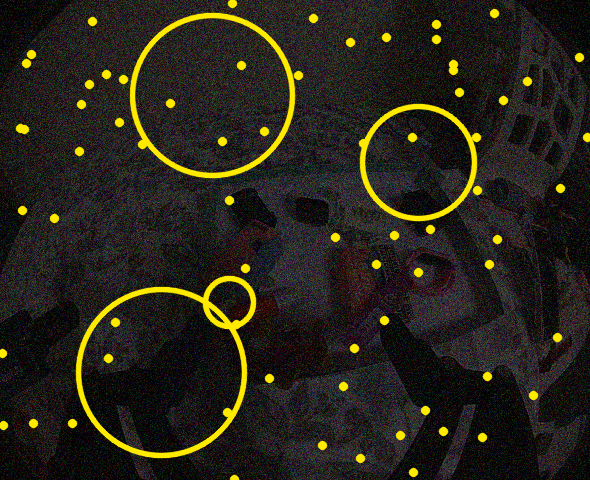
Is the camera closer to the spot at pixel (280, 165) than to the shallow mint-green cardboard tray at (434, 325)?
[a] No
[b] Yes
[a] No

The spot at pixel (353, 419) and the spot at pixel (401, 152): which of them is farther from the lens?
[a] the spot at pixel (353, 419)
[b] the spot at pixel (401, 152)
[b] the spot at pixel (401, 152)

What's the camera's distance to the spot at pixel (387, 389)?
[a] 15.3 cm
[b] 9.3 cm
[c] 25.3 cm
[a] 15.3 cm

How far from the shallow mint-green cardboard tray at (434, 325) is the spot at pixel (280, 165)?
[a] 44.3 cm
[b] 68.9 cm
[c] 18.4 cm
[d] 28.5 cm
[d] 28.5 cm

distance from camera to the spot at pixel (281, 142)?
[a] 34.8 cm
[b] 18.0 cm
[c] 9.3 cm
[a] 34.8 cm

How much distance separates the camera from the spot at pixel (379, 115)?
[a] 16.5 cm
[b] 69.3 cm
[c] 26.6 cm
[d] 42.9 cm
[d] 42.9 cm

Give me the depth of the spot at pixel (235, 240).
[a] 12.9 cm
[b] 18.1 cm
[b] 18.1 cm

